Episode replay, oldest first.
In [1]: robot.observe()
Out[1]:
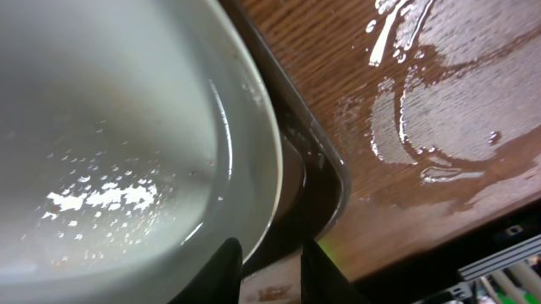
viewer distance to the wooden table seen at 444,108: 0.118 meters
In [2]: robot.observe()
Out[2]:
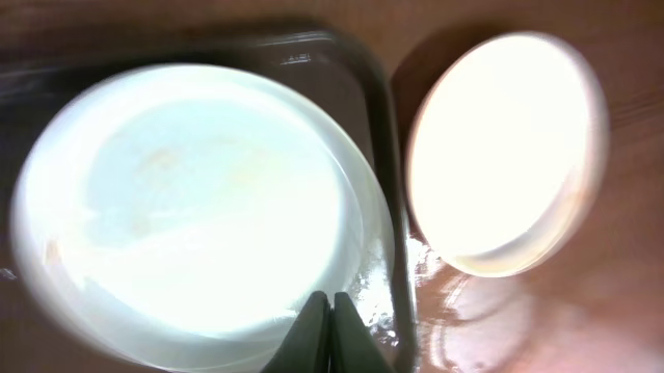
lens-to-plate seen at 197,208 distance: 0.205 meters
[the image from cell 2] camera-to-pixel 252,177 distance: 0.212 meters
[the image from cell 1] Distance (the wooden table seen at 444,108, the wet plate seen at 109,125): 0.128 meters
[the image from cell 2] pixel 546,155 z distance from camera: 0.325 meters
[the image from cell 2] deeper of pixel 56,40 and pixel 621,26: pixel 621,26
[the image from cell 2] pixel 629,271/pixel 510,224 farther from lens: pixel 629,271
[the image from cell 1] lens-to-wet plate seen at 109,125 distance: 0.085 meters
